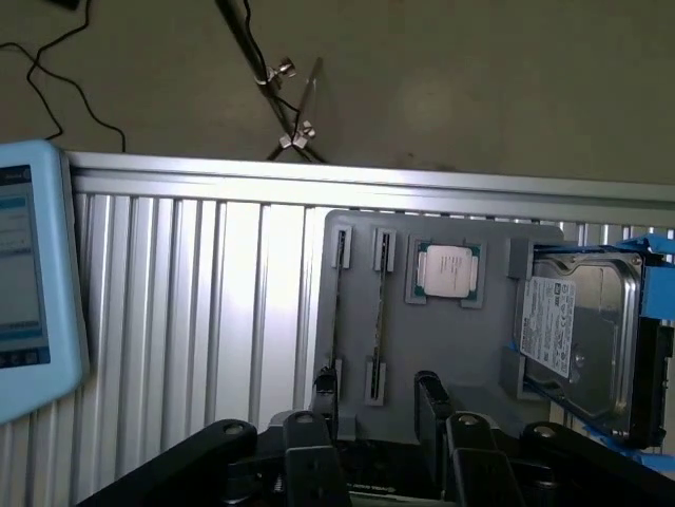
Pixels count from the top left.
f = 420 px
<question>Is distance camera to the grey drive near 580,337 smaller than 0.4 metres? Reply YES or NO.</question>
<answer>YES</answer>
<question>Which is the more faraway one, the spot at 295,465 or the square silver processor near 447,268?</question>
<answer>the square silver processor near 447,268</answer>
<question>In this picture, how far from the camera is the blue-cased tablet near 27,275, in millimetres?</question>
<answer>approximately 330 millimetres</answer>
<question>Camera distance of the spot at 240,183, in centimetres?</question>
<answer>approximately 36.6 centimetres</answer>
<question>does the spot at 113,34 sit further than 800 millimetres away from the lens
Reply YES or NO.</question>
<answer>YES</answer>
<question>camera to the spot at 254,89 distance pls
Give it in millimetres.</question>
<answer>approximately 1178 millimetres</answer>
